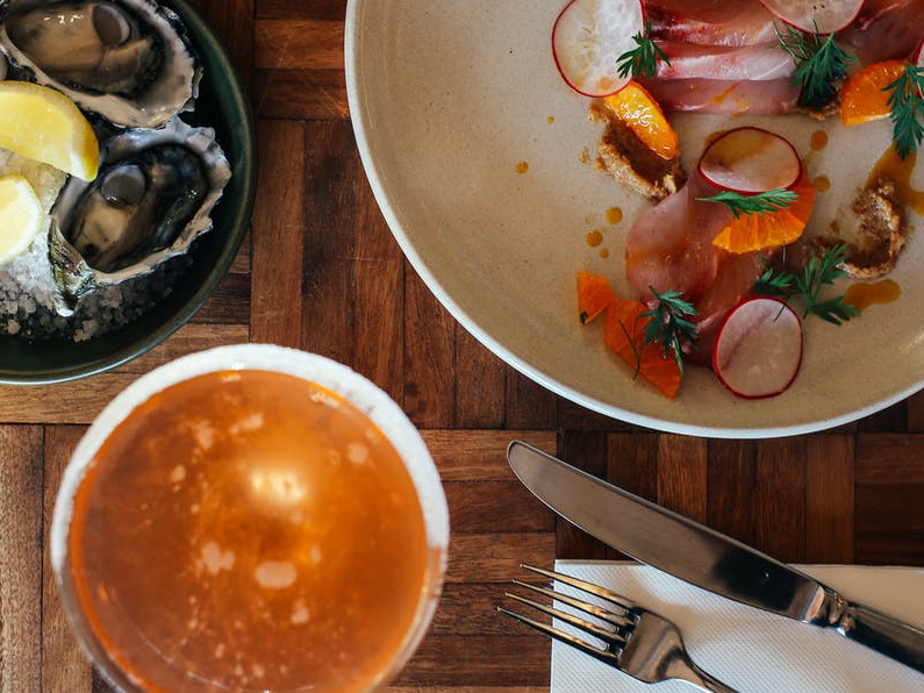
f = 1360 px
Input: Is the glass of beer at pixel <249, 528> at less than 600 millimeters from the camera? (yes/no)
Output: Yes
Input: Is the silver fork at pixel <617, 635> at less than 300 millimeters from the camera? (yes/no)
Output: No
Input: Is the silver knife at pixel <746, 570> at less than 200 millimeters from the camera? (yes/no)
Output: No
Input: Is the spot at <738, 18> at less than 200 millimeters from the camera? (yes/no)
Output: No
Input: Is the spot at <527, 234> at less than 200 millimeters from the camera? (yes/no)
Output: No
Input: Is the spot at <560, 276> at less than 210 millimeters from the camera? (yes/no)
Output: No
